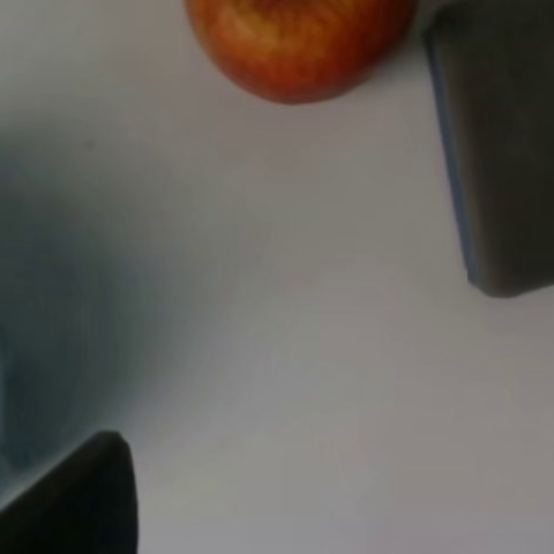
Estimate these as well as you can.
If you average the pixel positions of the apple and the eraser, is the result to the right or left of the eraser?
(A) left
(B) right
A

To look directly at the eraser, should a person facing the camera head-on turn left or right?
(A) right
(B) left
B

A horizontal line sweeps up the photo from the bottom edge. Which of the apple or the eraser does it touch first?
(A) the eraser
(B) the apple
A

